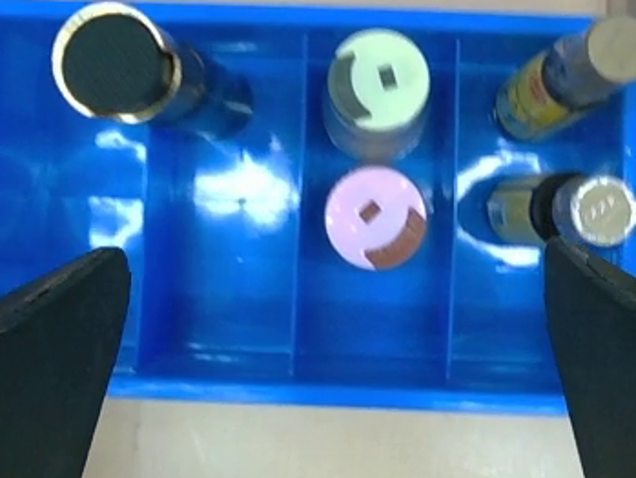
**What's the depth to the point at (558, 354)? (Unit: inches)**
5.5 inches

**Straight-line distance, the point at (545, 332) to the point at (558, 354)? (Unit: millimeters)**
308 millimeters

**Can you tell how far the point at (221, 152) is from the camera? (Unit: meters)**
0.440 meters

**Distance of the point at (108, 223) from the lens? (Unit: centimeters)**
44.6 centimeters

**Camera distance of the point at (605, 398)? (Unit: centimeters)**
11.2 centimeters

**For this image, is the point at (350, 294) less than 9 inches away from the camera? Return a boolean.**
False

